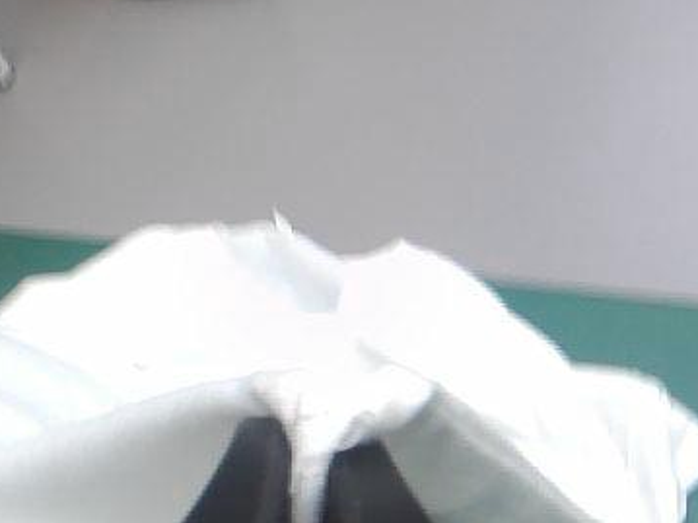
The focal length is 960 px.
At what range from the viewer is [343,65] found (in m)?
2.028

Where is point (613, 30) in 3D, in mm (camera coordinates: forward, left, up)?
(1847, -499, 439)

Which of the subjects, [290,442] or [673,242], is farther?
[673,242]

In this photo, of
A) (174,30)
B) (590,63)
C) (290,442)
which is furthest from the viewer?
(174,30)

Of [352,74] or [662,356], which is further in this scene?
[352,74]

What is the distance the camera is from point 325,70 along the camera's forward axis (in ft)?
6.666

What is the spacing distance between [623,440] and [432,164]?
1.279m

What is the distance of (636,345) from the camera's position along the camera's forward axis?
0.545 m

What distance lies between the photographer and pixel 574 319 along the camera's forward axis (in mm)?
566

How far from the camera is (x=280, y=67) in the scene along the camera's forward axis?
2.090 metres

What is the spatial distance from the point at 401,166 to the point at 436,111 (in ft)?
0.492

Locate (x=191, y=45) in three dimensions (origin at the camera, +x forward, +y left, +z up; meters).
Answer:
(2.252, 0.374, 0.513)

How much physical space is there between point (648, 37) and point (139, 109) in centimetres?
107.7

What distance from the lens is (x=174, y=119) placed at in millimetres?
2076

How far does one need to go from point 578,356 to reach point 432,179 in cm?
118.7

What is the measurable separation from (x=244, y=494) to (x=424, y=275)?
1.686 feet

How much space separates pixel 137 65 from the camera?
225.8cm

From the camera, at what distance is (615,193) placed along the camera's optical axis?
1.579 meters

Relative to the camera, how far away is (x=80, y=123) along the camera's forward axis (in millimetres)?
2165

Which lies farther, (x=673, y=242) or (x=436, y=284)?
(x=673, y=242)

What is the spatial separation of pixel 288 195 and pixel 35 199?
23.80 inches

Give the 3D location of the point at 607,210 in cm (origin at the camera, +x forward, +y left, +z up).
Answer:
(155.8, -41.1, 8.1)

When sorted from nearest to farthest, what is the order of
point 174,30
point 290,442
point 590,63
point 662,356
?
1. point 290,442
2. point 662,356
3. point 590,63
4. point 174,30
